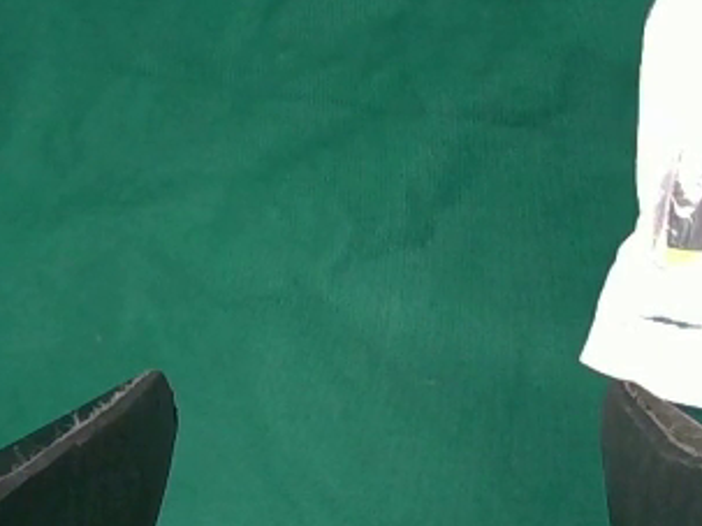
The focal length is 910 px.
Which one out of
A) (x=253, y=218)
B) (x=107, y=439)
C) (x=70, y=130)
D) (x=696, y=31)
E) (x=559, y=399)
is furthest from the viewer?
(x=70, y=130)

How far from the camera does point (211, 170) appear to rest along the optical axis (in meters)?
0.304

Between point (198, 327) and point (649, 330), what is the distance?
5.90 inches

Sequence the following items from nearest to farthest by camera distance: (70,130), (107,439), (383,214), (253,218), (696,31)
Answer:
(107,439) → (696,31) → (383,214) → (253,218) → (70,130)

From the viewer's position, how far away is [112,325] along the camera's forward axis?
1.072ft

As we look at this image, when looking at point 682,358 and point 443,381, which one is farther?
point 443,381

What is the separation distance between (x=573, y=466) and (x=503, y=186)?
0.272ft

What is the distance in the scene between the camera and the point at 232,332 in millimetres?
304

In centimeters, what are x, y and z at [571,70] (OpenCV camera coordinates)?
(6.1, -5.3, 24.9)

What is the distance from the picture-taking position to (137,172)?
318 mm

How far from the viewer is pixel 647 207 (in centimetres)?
23.9

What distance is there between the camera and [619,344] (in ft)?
0.799

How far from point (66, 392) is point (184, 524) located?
67 millimetres

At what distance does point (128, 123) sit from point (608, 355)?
0.179 metres

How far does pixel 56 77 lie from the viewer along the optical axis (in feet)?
1.089

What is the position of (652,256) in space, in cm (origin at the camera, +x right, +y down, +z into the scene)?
(8.0, -0.2, 23.7)

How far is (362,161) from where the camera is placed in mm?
279

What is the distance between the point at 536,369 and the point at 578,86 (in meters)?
0.080

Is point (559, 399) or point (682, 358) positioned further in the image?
point (559, 399)

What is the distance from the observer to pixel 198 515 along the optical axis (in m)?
0.315

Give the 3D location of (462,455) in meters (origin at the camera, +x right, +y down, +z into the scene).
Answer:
(0.034, 0.058, 0.270)

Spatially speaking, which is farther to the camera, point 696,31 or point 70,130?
point 70,130

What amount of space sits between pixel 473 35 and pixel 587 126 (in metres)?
0.043
